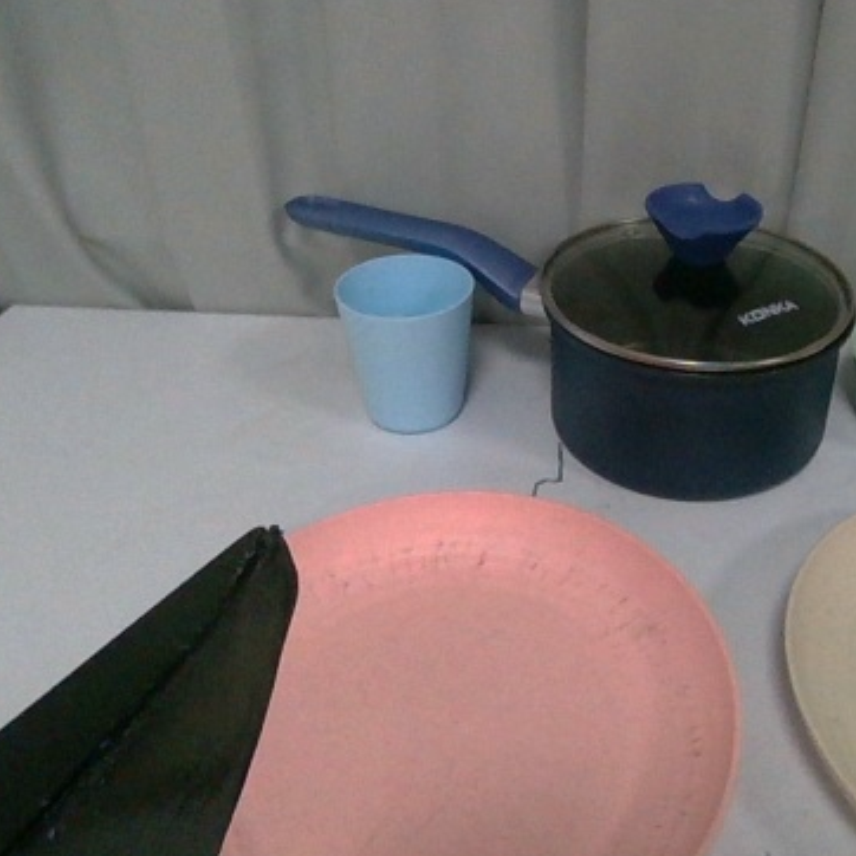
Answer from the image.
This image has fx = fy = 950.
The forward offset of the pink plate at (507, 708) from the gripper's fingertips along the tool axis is 17.9cm.
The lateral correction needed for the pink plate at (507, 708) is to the left.
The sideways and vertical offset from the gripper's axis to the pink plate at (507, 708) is 3.5cm left and 25.2cm down.
